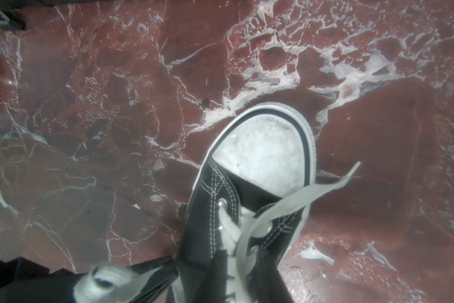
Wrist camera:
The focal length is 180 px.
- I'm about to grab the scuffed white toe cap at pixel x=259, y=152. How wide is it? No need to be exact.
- 5 cm
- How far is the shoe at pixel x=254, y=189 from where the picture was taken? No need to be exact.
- 12 cm
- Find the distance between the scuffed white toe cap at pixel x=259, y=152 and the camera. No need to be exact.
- 12 cm
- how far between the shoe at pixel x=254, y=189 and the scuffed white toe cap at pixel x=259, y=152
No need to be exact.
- 2 cm
